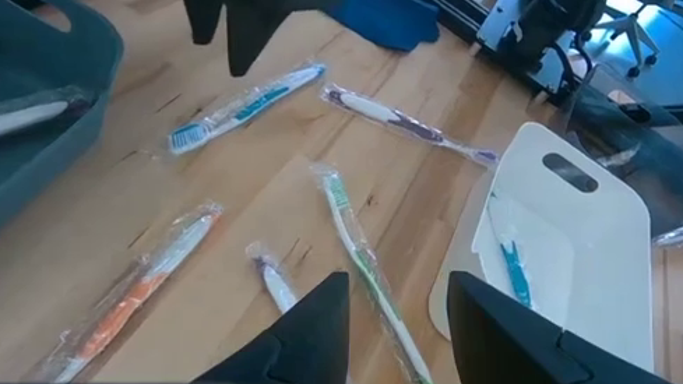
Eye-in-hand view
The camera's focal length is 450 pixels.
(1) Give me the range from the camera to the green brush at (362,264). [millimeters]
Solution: 337 millimeters.
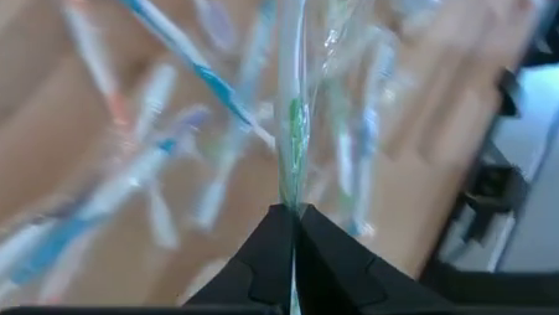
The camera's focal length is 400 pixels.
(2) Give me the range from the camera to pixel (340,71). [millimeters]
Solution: 345 millimeters.
